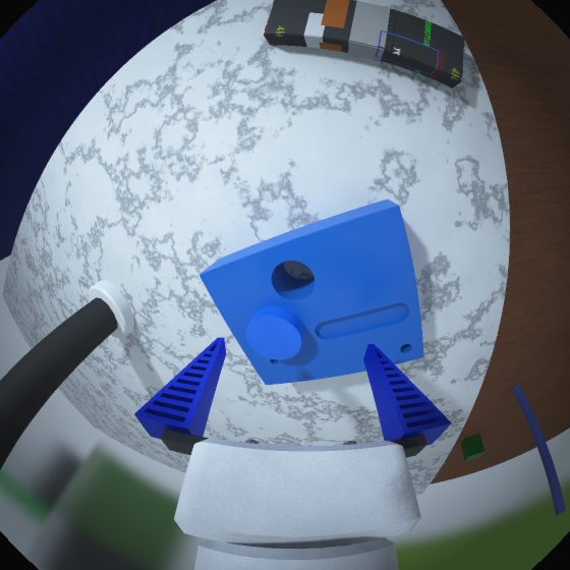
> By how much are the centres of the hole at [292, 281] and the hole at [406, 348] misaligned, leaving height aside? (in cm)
10.6 cm
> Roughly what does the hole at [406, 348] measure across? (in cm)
1.0 cm
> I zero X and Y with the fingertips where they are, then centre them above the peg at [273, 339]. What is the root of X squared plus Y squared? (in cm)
2.7 cm
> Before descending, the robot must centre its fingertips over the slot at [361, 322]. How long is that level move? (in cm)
4.2 cm
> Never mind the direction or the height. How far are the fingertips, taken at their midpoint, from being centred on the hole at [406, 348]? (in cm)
8.7 cm
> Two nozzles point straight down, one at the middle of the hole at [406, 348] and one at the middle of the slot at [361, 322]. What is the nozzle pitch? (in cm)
4.7 cm
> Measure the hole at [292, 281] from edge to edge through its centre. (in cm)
3.1 cm
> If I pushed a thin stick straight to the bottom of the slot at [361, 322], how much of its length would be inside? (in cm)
0.4 cm
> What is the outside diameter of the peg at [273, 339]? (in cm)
4.3 cm
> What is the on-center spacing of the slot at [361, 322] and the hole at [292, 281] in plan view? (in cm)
5.9 cm
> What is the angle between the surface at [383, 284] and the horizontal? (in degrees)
0°
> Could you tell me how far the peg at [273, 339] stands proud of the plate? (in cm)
1.3 cm
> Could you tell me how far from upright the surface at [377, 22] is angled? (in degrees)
90°
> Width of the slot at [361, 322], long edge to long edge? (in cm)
1.7 cm
